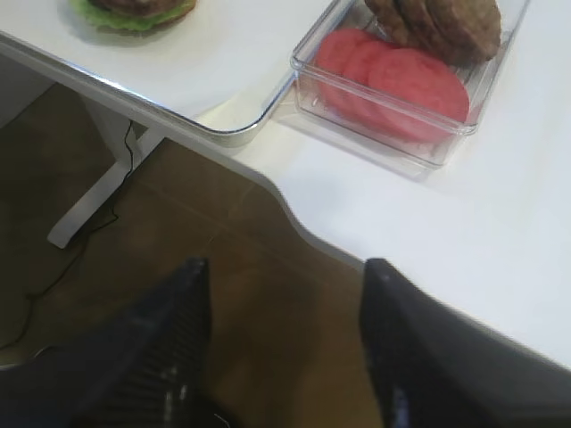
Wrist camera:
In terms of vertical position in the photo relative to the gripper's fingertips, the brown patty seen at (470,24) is further up.
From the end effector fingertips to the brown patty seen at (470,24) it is 284 millimeters.
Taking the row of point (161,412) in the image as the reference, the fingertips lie above it.
